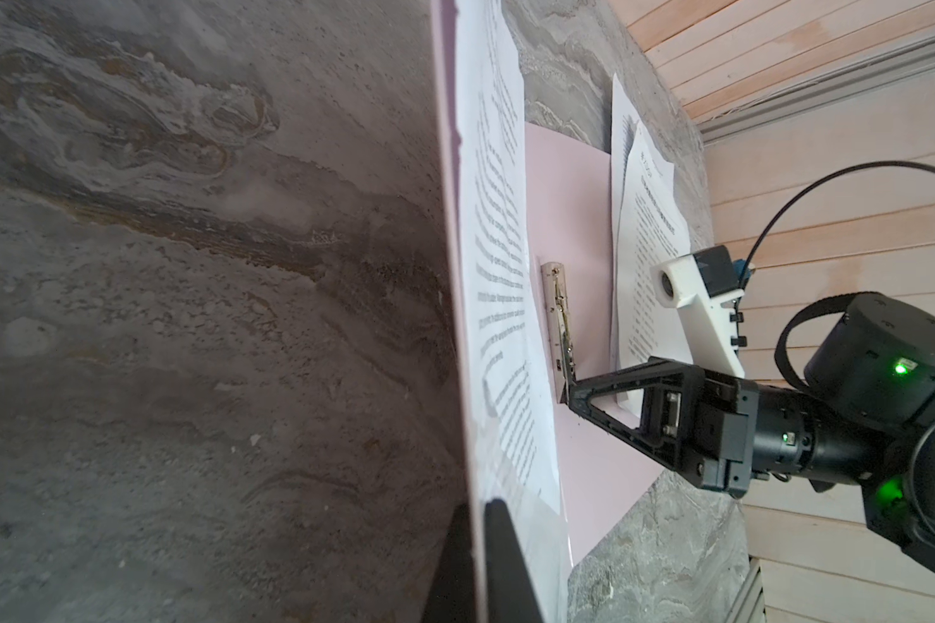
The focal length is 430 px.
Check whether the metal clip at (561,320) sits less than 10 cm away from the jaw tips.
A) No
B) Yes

A)

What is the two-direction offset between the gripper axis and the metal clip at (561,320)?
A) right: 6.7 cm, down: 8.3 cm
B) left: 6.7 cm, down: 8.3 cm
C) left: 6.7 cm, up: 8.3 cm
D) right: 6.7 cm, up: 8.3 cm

A)

